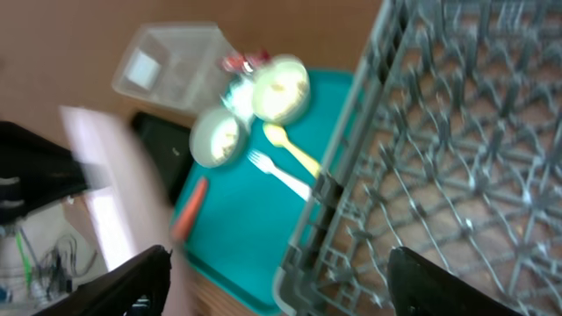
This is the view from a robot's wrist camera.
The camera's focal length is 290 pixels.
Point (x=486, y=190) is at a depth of 13.0 in.
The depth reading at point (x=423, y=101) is 15.9 in.
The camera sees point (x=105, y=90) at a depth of 34.1 in.
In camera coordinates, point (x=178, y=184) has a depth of 23.7 in.
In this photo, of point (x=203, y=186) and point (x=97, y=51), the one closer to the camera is point (x=203, y=186).
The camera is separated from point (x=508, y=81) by 14.0 in.
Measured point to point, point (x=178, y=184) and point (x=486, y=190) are 20.9 in apart.
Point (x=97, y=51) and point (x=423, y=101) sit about 34.5 in from each other.
